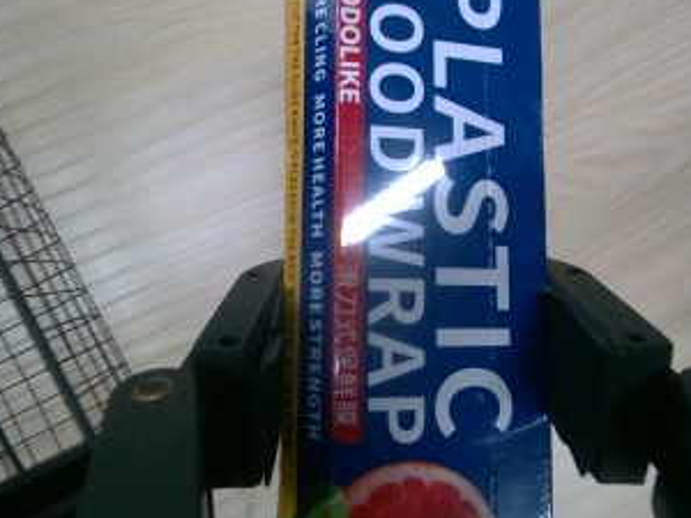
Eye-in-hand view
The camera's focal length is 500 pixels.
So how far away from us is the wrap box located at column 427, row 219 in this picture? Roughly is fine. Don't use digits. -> eight centimetres
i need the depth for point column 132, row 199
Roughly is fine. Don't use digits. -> twenty-eight centimetres
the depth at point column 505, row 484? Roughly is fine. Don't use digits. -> eight centimetres
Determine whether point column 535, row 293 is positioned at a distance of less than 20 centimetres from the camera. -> yes
